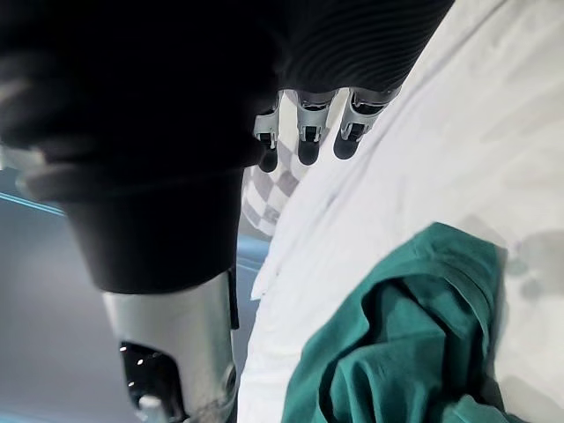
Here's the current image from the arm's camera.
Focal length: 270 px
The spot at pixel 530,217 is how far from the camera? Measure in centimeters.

16.8

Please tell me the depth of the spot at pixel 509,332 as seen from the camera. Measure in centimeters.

15.0

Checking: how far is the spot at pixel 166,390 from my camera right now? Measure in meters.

0.062

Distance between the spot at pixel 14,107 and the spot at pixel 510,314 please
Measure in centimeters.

22.0

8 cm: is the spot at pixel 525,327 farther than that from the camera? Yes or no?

yes

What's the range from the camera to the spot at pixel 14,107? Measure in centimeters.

4.1

